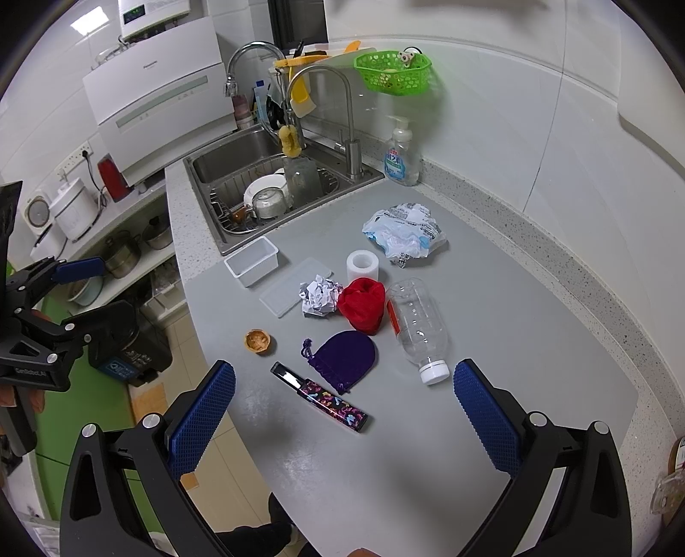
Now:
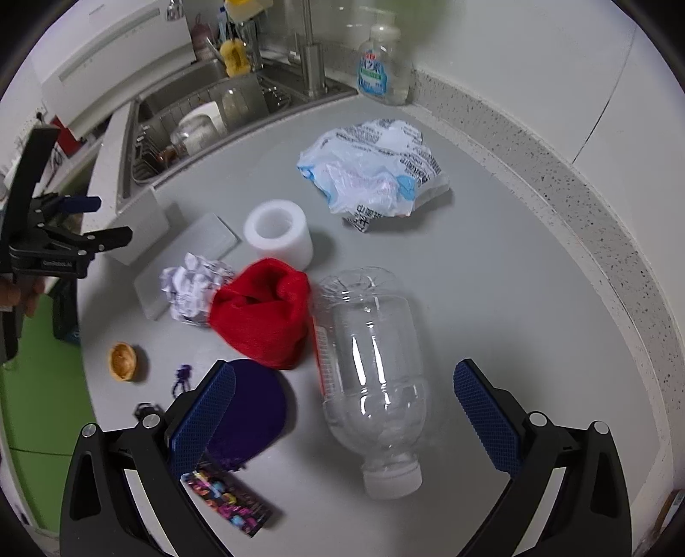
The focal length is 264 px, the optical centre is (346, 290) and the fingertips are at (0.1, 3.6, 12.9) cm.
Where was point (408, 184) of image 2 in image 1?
[425, 240]
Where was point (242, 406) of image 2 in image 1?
[349, 354]
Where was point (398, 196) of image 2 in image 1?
[420, 247]
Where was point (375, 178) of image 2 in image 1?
[408, 238]
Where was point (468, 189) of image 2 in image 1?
[458, 240]
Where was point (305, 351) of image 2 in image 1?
[381, 325]
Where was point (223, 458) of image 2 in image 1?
[339, 383]
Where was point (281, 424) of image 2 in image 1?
[372, 362]
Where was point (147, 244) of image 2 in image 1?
[262, 274]
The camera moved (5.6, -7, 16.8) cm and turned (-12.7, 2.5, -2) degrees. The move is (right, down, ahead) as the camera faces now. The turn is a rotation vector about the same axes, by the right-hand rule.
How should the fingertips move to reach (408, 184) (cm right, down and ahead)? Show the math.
Match in image 1: (425, 240)
Lens distortion: too large to triangulate
Estimated depth ~ 17.1 cm
Right of the camera ~ 4.3 cm
Down from the camera ~ -7.4 cm
Offset = (right, down, depth) - fingertips = (4.3, -7.4, 17.1) - (0.1, 3.6, 12.9) = (4.2, -11.0, 4.2) cm
Would closing now pinch that exact spot? no
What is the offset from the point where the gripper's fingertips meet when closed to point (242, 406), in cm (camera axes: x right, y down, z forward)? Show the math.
Match in image 1: (349, 354)
Lens distortion: too large to triangulate
Estimated depth ~ 15.2 cm
Right of the camera ~ -6.8 cm
Down from the camera ~ 7.7 cm
Offset = (right, down, depth) - fingertips = (-6.8, 7.7, 15.2) - (0.1, 3.6, 12.9) = (-6.9, 4.1, 2.3) cm
Would closing now pinch that exact spot? no
